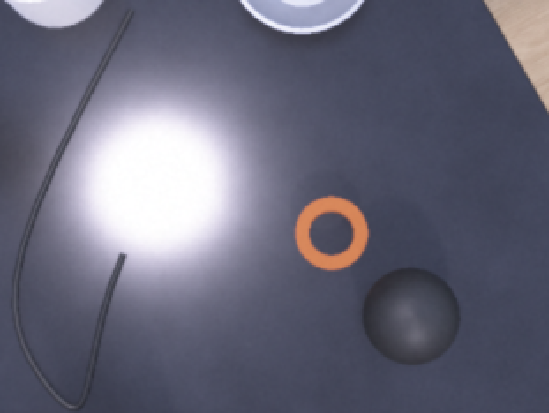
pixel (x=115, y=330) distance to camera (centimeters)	99
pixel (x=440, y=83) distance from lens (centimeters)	99
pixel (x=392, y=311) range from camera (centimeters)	92
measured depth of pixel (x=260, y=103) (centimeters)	99
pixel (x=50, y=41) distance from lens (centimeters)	100
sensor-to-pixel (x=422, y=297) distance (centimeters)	92
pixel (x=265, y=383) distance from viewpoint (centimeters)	98
